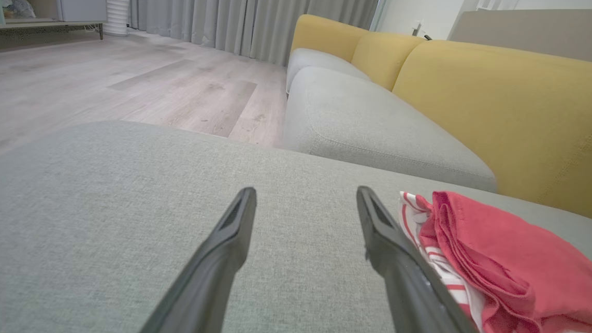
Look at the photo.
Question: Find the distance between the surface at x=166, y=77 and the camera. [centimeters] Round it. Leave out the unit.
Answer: 177

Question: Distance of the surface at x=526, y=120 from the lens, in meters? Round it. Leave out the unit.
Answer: 0.67

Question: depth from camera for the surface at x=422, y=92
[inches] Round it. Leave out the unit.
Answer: 47

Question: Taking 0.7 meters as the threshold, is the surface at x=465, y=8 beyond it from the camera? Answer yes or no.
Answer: yes

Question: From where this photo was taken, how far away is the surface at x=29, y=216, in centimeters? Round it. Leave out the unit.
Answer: 18

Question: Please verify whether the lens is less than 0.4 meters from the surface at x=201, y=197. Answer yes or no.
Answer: yes

